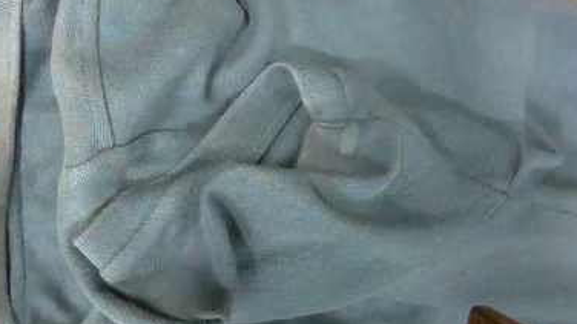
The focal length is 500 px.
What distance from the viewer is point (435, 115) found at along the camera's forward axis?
0.267 m

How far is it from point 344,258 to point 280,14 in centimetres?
12.4

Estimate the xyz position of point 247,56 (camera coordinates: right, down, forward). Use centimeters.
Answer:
(-2.0, -5.2, 24.3)

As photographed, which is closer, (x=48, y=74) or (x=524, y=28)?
(x=48, y=74)

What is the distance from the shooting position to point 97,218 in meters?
0.214

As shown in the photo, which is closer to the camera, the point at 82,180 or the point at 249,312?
the point at 82,180

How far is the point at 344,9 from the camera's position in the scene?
25.5 cm

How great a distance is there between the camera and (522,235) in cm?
28.5

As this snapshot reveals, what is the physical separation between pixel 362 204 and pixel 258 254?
0.056 metres

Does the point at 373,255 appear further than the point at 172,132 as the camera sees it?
Yes

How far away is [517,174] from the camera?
10.89 inches

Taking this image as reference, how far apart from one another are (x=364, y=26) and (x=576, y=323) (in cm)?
20.7

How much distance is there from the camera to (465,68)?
0.893 ft

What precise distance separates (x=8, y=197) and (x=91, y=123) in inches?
2.14

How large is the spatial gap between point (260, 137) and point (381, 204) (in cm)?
6.8

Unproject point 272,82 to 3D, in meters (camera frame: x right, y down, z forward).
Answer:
(-0.008, -0.038, 0.240)

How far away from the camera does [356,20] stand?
0.846ft

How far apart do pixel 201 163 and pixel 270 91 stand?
48 mm

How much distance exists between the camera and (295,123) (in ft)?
0.804

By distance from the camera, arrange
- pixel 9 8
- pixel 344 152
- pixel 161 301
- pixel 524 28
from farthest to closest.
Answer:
pixel 524 28, pixel 344 152, pixel 161 301, pixel 9 8

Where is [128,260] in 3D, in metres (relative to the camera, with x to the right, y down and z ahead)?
(-0.073, 0.045, 0.220)

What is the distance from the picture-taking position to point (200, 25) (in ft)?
0.748

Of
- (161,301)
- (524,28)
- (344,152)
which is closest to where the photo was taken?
(161,301)
